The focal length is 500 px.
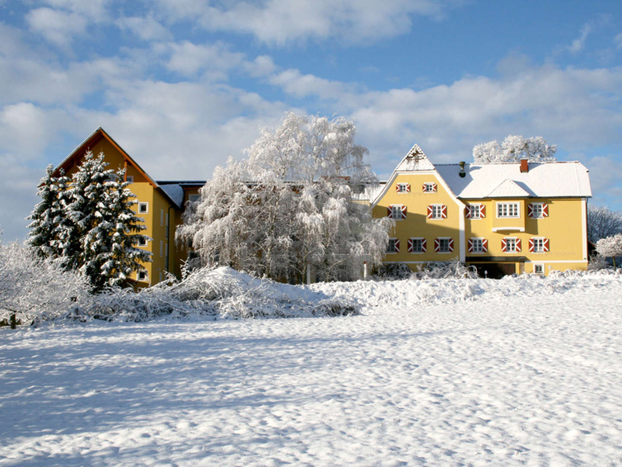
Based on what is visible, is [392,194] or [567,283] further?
[392,194]

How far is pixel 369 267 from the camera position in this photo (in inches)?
1032

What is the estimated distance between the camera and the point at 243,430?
17.9 feet

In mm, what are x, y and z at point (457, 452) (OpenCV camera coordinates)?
(1420, 2125, 4871)

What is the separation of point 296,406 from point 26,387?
406cm

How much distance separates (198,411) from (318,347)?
4.22 meters

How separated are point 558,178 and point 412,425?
3405 centimetres

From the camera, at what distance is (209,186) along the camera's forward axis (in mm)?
25469

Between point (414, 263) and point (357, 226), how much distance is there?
9.41 m

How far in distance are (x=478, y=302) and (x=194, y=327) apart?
31.4 feet

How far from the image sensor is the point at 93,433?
17.7ft

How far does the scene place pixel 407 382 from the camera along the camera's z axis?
7.49 m

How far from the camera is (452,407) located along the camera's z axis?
20.5 ft

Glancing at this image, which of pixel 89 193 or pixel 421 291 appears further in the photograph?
pixel 89 193

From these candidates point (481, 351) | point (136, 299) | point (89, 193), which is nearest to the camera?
point (481, 351)

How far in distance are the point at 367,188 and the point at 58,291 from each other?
16913mm

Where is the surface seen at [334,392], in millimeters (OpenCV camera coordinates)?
(319, 2197, 6922)

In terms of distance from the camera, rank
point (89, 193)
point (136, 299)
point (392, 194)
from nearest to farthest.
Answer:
point (136, 299), point (89, 193), point (392, 194)

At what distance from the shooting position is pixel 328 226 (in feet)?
79.2

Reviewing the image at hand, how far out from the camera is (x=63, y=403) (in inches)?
255

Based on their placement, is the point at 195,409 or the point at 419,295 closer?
the point at 195,409

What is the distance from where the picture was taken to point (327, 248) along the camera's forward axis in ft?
82.0

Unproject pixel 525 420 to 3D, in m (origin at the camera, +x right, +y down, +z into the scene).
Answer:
(2.46, 2.15, 5.77)
